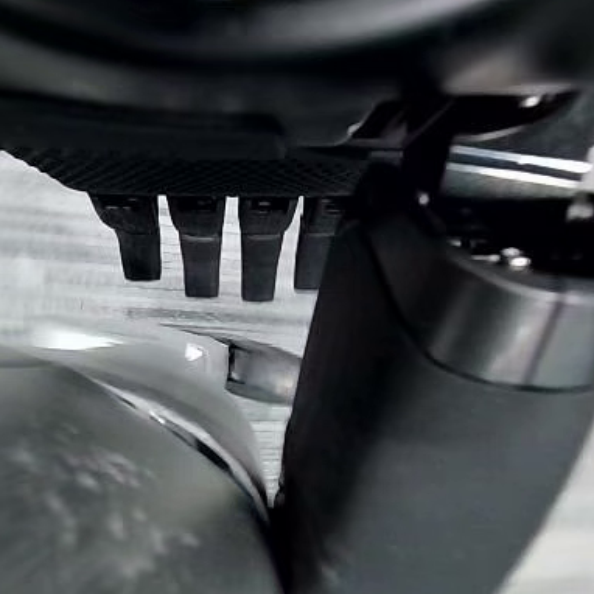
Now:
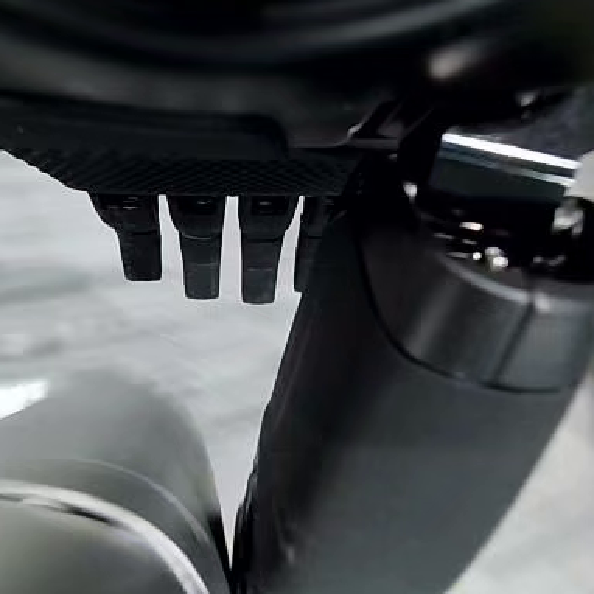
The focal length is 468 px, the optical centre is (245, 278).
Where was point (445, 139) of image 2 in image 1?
moved
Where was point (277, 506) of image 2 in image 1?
on the gripper
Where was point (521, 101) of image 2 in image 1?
on the gripper
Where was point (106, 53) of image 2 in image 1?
on the gripper
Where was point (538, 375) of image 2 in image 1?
on the gripper
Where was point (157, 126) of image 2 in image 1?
on the gripper
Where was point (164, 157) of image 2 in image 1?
on the gripper
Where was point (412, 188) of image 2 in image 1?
on the gripper
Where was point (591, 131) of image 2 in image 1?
on the gripper
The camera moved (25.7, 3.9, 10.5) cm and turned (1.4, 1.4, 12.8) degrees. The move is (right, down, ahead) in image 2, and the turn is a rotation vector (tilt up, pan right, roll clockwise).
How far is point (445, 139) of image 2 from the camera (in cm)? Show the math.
Match in image 1: it moved, so can't triangulate
Estimated depth: about 5.2 cm
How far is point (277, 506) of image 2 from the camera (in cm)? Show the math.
Match in image 1: it moves with the camera, so can't triangulate
Estimated depth: about 7.5 cm
